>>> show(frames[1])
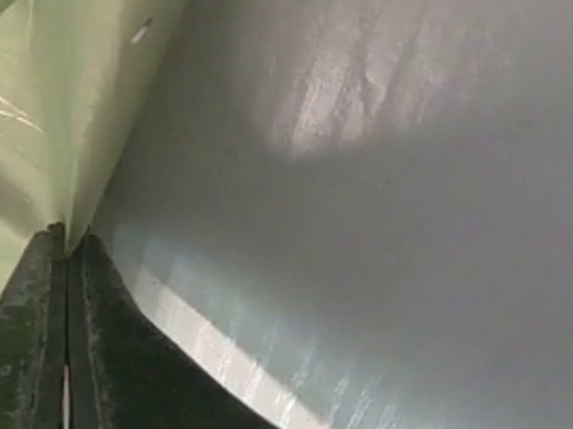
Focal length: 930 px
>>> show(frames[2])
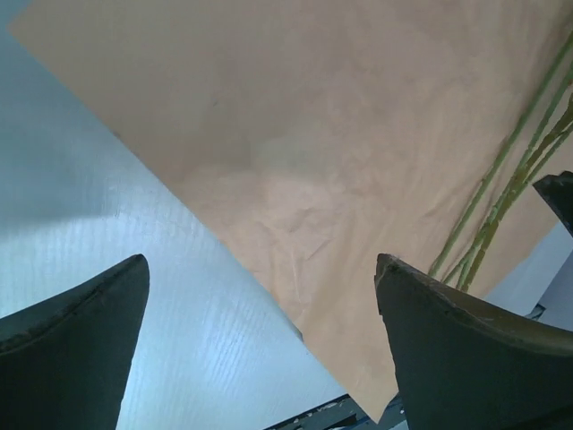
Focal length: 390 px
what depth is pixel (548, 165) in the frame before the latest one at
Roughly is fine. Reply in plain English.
11 cm, roughly.
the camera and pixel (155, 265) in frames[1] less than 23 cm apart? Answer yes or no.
yes
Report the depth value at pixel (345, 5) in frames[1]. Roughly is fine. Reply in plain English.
It's roughly 11 cm from the lens.
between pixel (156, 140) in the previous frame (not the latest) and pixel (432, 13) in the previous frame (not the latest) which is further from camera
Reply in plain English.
That would be pixel (156, 140) in the previous frame (not the latest).
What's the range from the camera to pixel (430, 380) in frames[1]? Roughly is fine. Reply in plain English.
Roughly 12 cm.
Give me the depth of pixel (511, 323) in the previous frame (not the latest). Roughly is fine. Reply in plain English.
11 cm or so.
